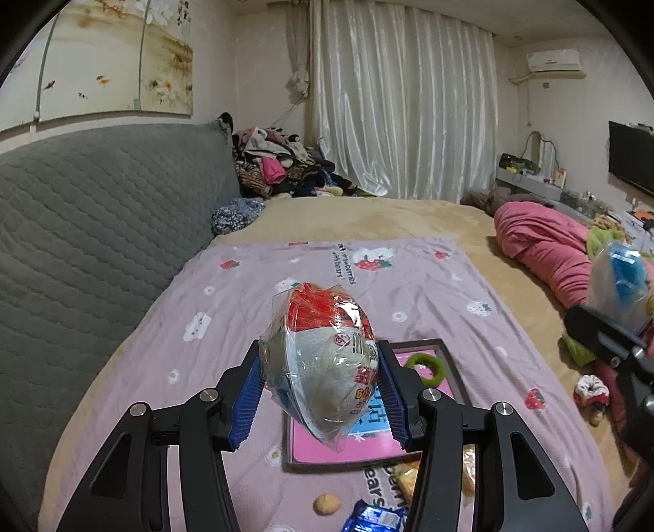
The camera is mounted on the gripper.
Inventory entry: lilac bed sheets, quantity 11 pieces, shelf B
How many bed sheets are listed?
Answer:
11 pieces
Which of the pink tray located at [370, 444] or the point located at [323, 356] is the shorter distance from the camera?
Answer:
the point located at [323, 356]
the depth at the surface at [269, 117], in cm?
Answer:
around 212.8 cm
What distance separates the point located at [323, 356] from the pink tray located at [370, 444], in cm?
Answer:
around 33.9 cm
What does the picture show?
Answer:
It shows a two-jawed gripper holding a clear, red and white plastic package over a bed in a bedroom.
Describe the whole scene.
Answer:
A black gripper with blue pads holds a red and white plastic package above a bed. On the bed, a lilac cloth with strawberry prints lies under a dark-edged pink tray, a green ring and a blue packet. Behind it are a pile of clothes, a shiny pale curtain and a wall-mounted air conditioner.
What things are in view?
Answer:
A bed with a grey headboard, a pile of clothes, a curtain, an air conditioner, a pink tray with a green ring, a blue packet and a plastic package in the gripper.
